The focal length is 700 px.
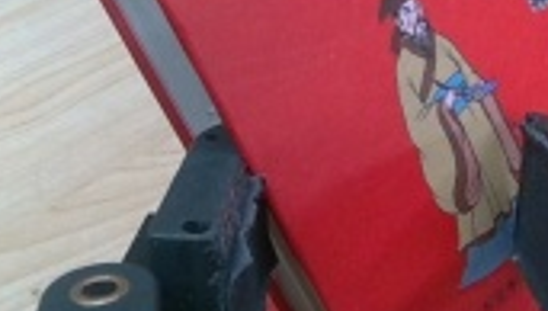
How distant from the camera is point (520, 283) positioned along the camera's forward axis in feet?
0.324

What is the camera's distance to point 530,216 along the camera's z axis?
0.091m

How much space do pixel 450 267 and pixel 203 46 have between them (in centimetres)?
4.4

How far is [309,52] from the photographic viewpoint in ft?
0.275

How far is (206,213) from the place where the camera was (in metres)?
0.072

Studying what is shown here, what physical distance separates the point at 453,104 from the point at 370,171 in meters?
0.016

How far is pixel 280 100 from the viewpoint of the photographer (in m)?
0.082

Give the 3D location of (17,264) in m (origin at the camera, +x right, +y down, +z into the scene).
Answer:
(-0.086, 0.037, 0.242)

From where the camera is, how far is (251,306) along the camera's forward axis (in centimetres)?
7.9

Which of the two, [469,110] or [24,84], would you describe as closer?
[469,110]

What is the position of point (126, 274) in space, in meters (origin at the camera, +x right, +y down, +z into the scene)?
(-0.014, 0.011, 0.067)

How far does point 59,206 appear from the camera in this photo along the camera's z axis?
25.5 cm

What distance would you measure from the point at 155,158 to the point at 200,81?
18.9 centimetres

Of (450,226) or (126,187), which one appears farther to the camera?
(126,187)

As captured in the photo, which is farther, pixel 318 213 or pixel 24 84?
pixel 24 84

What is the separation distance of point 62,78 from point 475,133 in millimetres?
227

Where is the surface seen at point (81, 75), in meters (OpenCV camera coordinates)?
(-0.078, -0.033, 0.290)

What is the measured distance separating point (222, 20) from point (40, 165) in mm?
203

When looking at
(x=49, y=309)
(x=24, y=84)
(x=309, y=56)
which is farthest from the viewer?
(x=24, y=84)

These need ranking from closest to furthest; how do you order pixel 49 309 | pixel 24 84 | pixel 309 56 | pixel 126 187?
pixel 49 309 → pixel 309 56 → pixel 126 187 → pixel 24 84

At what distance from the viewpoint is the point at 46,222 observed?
0.251 metres

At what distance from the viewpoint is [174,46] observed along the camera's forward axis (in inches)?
3.29
